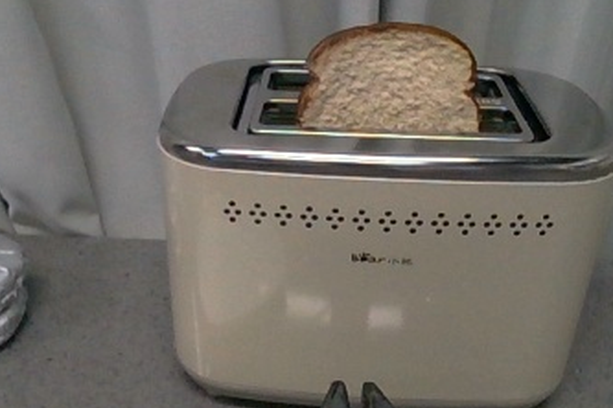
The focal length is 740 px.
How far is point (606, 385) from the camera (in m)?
0.493
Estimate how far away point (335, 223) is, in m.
0.384
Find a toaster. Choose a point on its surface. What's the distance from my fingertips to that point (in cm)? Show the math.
Where the fingertips would meet: at (331, 401), depth ≈ 10.0 cm
Toaster: at (391, 239), depth ≈ 38.6 cm
Ahead = object depth - fingertip depth = 38.6 - 10.0 = 28.6 cm
Right of the fingertips ≈ 5.4 cm
Down from the fingertips ≈ -2.1 cm
Distance = √(ahead² + right² + down²) = √(28.6² + 5.4² + (-2.1)²) = 29.2 cm
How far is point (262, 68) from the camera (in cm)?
47.9
